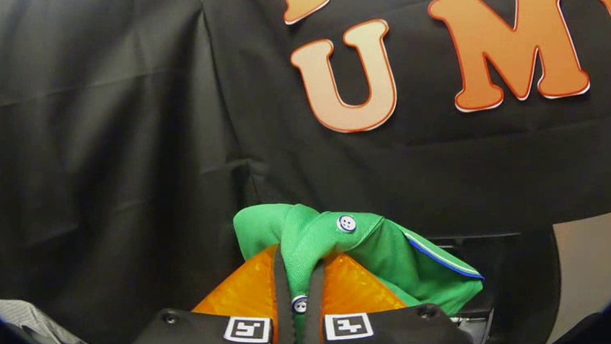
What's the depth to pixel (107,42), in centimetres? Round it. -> Looks like 61 cm.
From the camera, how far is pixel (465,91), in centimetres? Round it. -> 54 cm from the camera.
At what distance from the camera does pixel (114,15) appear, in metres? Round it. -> Close to 0.61 m.
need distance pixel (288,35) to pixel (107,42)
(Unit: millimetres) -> 651 mm
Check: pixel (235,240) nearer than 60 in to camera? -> yes
